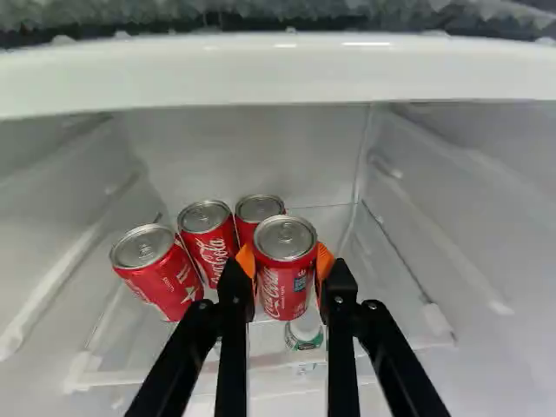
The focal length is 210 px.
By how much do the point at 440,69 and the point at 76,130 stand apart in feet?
1.05

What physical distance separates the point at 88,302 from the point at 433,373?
1.350 feet

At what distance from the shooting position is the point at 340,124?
32.8cm

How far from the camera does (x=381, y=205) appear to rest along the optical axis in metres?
0.34

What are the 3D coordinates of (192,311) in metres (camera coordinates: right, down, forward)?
(-0.054, 0.054, 0.119)

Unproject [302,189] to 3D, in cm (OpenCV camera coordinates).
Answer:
(3.1, -5.3, 39.3)

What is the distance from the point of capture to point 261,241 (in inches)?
5.61

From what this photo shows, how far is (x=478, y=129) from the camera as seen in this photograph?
0.579 ft

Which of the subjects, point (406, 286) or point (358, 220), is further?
point (358, 220)

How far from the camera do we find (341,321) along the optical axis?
0.12 meters

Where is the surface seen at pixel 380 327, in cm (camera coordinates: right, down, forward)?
(5.0, 5.8, 11.0)

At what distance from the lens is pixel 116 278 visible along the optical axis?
0.872 ft

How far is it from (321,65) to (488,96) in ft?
0.20

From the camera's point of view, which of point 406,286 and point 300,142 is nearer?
point 406,286

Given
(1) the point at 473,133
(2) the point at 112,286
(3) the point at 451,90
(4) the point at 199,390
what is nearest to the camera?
(3) the point at 451,90

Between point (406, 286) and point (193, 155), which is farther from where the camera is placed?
point (193, 155)

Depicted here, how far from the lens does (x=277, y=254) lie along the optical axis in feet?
0.44

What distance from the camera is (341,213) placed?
16.85 inches

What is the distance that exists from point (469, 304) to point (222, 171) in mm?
368

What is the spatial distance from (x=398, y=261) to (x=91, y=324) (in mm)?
390

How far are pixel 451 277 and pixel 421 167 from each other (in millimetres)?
128

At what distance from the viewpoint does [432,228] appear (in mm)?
237

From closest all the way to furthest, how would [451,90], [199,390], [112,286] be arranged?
1. [451,90]
2. [112,286]
3. [199,390]
